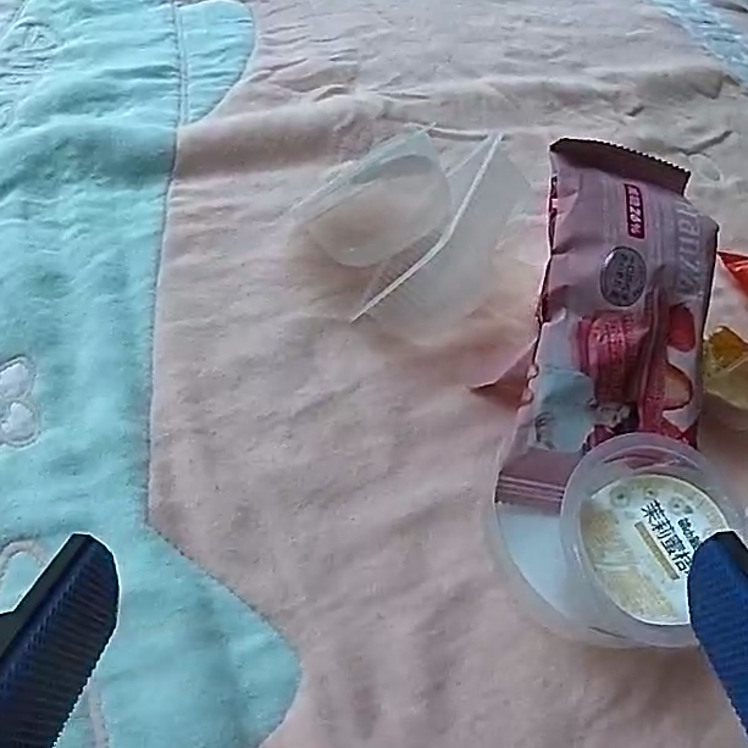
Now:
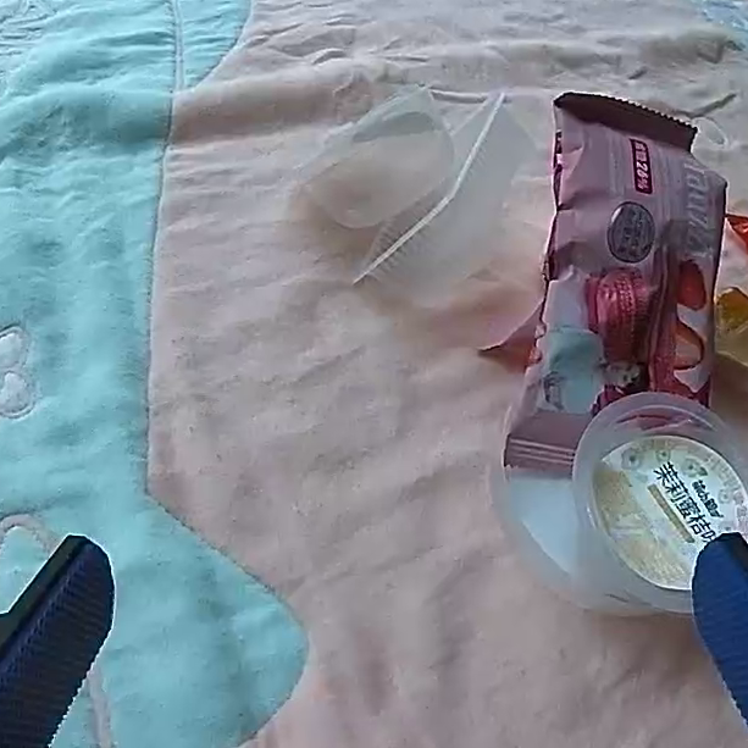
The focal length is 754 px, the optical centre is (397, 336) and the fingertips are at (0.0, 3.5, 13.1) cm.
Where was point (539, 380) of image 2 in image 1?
[531, 420]
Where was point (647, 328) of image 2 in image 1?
[637, 370]
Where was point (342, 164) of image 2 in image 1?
[341, 203]
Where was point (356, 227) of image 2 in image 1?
[355, 266]
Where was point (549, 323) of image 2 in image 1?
[541, 365]
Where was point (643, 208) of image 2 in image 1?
[635, 252]
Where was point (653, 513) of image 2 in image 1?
[639, 550]
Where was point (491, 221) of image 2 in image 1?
[486, 260]
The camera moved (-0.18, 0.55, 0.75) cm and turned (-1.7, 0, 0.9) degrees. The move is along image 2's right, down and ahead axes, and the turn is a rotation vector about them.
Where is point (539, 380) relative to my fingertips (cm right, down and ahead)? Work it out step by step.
Same point in image 1: (531, 420)
Lens distortion: too large to triangulate
Depth ≈ 23.5 cm
Right of the camera = (x - centre x) × depth / focal length = (539 - 397) × 23.5 / 754 = 4.4 cm
Down from the camera = (y - centre y) × depth / focal length = (380 - 336) × 23.5 / 754 = 1.4 cm
Offset = (right, down, depth) - fingertips = (4.4, 1.4, 23.5) - (0.0, 3.5, 13.1) = (4.4, -2.1, 10.4) cm
Between the fingers? no
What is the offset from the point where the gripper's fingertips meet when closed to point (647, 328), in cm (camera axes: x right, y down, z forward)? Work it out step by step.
Same point in image 1: (637, 370)
Lens distortion: too large to triangulate
Depth ≈ 24.2 cm
Right of the camera ≈ 8.4 cm
Down from the camera ≈ -0.3 cm
Offset = (right, down, depth) - fingertips = (8.4, -0.3, 24.2) - (0.0, 3.5, 13.1) = (8.4, -3.8, 11.1) cm
Between the fingers? no
